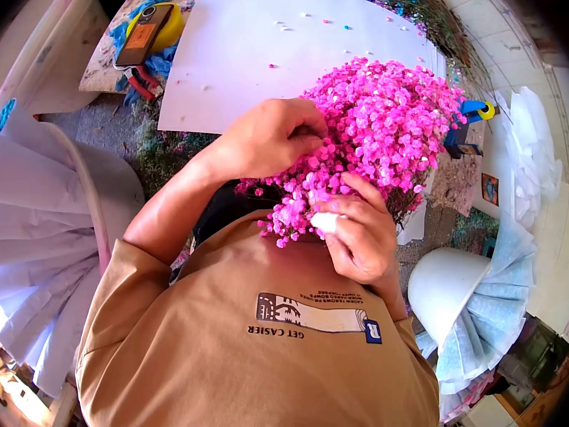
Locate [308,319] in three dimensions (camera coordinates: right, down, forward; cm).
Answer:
(2.3, 9.9, 18.7)

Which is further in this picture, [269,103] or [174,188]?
[174,188]

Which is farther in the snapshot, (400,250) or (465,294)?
(400,250)

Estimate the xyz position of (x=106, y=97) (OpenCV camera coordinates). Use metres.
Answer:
(-0.982, -0.667, 0.789)

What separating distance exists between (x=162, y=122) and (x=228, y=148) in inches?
9.83

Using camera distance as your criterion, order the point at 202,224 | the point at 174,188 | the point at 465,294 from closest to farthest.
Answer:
the point at 174,188 → the point at 202,224 → the point at 465,294

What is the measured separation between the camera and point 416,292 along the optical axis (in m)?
1.21

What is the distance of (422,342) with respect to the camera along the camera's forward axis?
166.5cm

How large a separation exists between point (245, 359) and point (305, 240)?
8.35 inches

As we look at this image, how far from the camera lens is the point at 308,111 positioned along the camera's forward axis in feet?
0.68

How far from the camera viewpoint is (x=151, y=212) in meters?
0.23

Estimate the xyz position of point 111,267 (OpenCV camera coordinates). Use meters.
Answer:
(-0.211, 0.064, 0.200)

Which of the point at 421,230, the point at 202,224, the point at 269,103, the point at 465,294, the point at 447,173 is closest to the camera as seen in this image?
the point at 269,103

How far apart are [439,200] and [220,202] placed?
58.1cm

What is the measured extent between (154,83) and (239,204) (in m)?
0.31

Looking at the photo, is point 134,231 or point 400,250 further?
point 400,250

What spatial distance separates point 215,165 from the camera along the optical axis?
0.20 meters

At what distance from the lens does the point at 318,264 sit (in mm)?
275

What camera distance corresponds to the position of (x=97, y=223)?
0.40 m

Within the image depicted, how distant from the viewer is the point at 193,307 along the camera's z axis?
0.18 metres

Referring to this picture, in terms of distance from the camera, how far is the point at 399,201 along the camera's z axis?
14.49 inches

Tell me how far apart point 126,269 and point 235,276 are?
0.14 meters

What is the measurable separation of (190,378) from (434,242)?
1781mm
